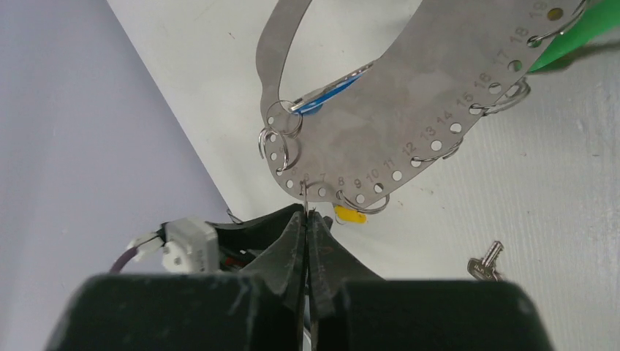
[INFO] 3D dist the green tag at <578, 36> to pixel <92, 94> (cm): 87.4
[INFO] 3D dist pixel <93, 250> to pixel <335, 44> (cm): 81.6
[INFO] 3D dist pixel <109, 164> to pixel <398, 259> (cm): 73.1
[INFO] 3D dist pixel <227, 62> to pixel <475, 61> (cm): 35.3
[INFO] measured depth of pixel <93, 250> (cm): 77.4
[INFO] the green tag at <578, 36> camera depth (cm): 12.9
